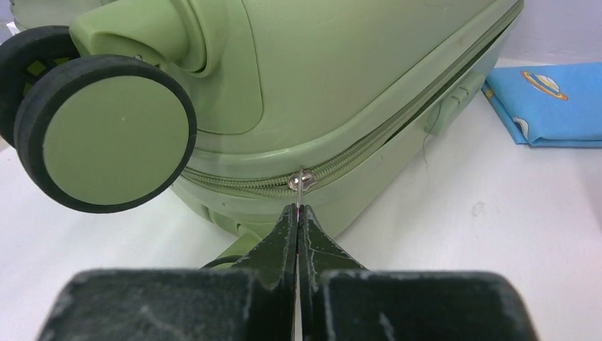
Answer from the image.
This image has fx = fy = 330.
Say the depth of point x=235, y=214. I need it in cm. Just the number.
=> 20.9
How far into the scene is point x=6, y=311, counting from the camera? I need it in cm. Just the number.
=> 25.0
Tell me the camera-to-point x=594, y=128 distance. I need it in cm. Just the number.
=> 33.3
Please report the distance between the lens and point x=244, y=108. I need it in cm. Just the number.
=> 14.2
